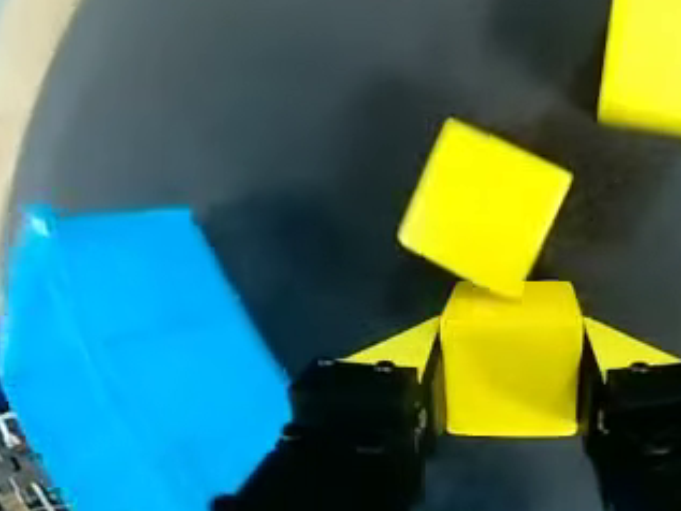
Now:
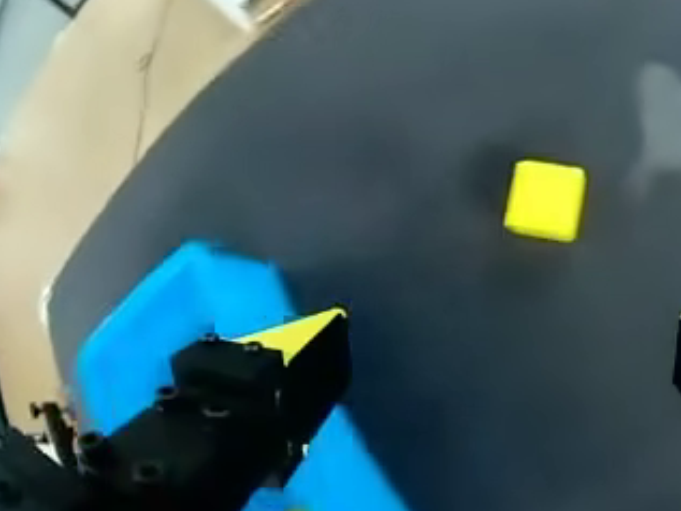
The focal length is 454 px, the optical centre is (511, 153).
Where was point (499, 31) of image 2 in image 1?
out of view
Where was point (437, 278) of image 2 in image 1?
hidden
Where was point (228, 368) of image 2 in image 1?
on the gripper
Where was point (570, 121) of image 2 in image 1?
out of view
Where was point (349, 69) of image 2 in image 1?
out of view
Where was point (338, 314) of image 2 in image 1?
on the gripper
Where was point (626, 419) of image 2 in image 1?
out of view
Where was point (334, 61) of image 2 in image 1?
out of view
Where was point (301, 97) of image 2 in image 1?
out of view
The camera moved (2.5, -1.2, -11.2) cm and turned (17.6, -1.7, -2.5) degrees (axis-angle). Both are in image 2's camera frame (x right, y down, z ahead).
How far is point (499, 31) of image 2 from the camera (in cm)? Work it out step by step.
Same point in image 1: out of view, so can't triangulate
Depth by eye: about 27.6 cm
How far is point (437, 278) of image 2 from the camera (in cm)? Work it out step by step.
Same point in image 1: hidden, so can't triangulate
Depth by eye: about 23.0 cm
